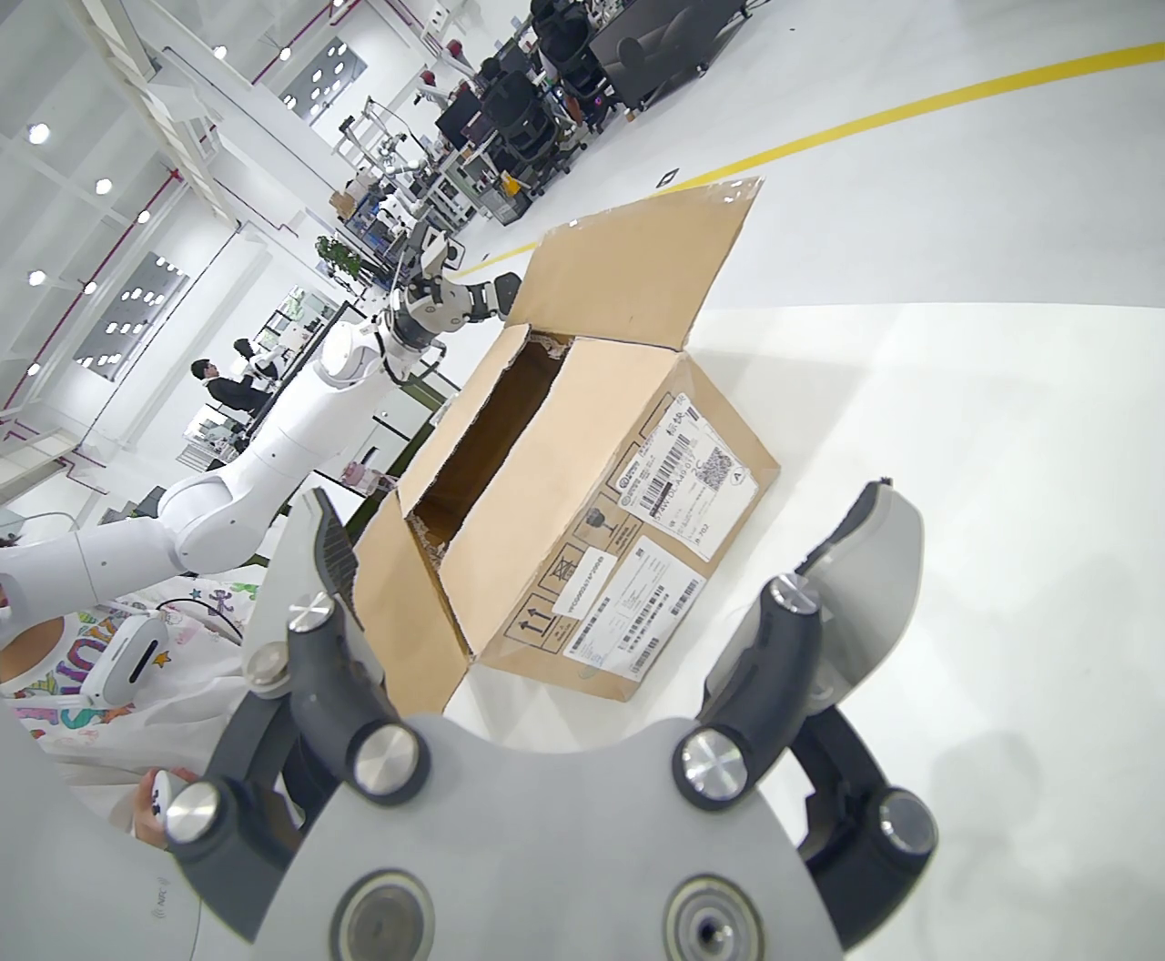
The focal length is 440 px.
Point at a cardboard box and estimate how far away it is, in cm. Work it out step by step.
Pixel: (572, 501)
Edge pixels: (476, 659), (746, 214)
Apparent span = √((746 - 476)² + (659 - 214)²) = 521 px
True span ≈ 32.1 cm
Depth = focal length × true span / apparent span = 440 × 32.1 / 521 = 27.1 cm
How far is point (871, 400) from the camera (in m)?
0.33
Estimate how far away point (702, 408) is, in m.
0.29
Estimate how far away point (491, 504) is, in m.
0.35
